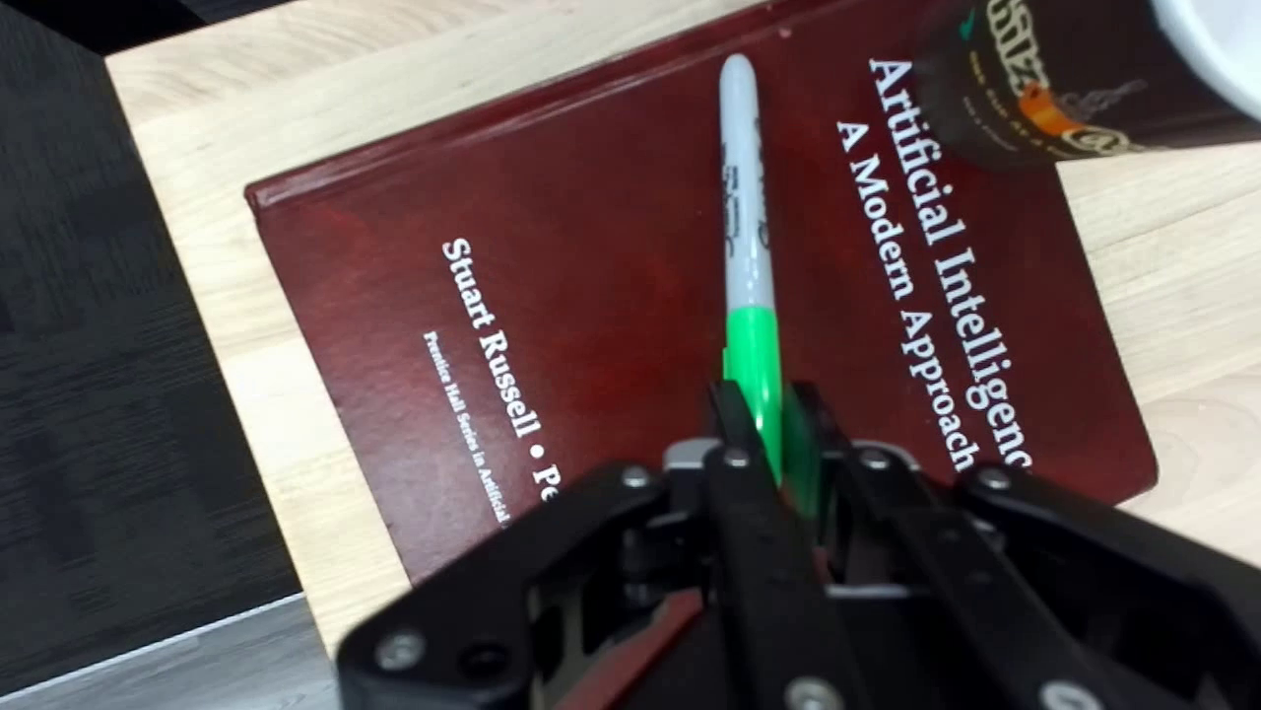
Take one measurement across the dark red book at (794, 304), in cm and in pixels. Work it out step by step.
Actual span: about 24.1 cm
Edge pixels: (357, 460), (1067, 207)
Span in the image = sqrt((1067 - 357)^2 + (460 - 207)^2) = 754 px
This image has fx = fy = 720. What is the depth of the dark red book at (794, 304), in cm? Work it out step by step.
Distance = focal length * actual span / span in the image = 720 * 24.1 / 754 = 23.0 cm
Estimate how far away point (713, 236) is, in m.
0.226
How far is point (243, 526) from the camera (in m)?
1.081
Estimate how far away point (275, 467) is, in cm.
25.5
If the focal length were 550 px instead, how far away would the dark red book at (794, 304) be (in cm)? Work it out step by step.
Distance = focal length * actual span / span in the image = 550 * 24.1 / 754 = 17.6 cm
